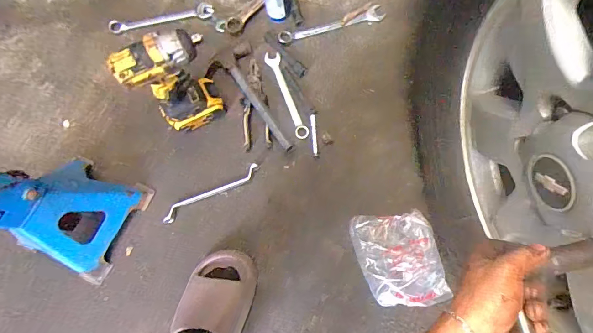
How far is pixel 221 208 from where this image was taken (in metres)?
0.731

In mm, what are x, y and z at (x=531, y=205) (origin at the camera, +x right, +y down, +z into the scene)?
(306, 50, 440)

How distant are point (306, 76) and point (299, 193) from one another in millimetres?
264

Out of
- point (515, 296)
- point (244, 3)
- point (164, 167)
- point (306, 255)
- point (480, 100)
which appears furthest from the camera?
point (244, 3)

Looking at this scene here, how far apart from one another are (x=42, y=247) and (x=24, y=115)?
37.7 cm

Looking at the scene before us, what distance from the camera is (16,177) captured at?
0.534 meters

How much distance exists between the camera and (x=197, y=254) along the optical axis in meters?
0.701

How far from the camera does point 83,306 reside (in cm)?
72.7

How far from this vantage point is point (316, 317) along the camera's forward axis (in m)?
0.663

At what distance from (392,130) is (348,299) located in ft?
1.157

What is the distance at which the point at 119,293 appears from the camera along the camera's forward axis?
0.714 meters

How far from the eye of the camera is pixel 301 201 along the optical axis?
28.67 inches

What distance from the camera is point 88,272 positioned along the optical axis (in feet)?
2.350

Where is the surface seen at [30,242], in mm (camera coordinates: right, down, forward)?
(-473, 137, 684)

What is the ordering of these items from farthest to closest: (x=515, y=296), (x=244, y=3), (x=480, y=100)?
(x=244, y=3)
(x=480, y=100)
(x=515, y=296)

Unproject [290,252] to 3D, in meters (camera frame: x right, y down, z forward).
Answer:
(-0.010, 0.168, 0.701)

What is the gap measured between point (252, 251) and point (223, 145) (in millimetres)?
231

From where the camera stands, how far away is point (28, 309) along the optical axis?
2.523 ft

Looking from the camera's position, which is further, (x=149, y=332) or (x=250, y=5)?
(x=250, y=5)

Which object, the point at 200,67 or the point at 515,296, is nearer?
the point at 515,296

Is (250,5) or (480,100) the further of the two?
(250,5)

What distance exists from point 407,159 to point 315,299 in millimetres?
335

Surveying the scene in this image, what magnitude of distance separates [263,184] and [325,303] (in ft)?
0.856
